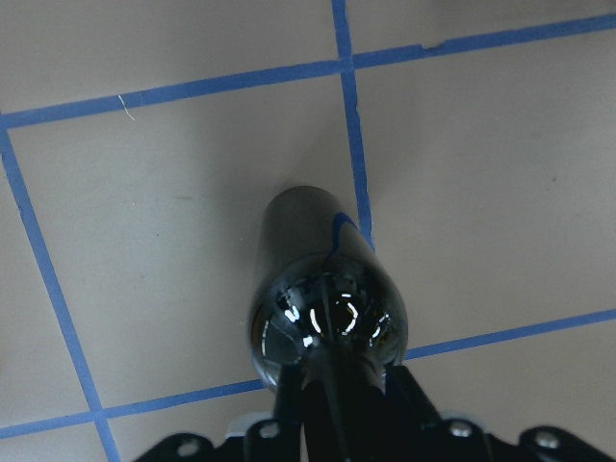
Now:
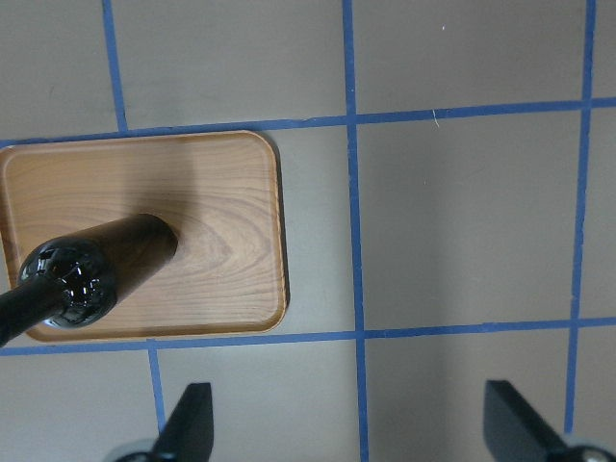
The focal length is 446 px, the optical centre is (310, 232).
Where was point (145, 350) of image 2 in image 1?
out of view
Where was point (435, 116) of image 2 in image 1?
[125, 105]
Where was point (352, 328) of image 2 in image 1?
[85, 408]
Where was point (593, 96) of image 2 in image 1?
[354, 52]
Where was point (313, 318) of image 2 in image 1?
[26, 404]
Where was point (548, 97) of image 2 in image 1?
[288, 59]
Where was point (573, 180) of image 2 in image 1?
[346, 175]
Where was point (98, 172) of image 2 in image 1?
out of view
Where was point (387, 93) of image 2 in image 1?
[40, 77]
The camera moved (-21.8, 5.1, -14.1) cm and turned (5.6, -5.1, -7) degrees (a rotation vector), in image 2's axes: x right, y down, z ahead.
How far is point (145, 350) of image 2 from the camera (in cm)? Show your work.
Match in image 1: out of view, so can't triangulate
Estimated depth ~ 52.0 cm
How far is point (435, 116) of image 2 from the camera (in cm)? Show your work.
Match in image 1: (125, 105)
Lens distortion: small
Corrected for the turn = (125, 105) rotated by (-5.6, 5.1, 7) degrees = (187, 136)
Shift in x = 187 - 435 = -248 px
Pixels from centre = 187 - 310 = -123 px
Depth = (focal length * move right - pixels from centre * move ahead) / shift = (446 * (-21.8) - (-123) * (-14.1)) / (-248) = (-9722.8 - 1734.3) / (-248) = -11457.1 / (-248) = 46.2 cm
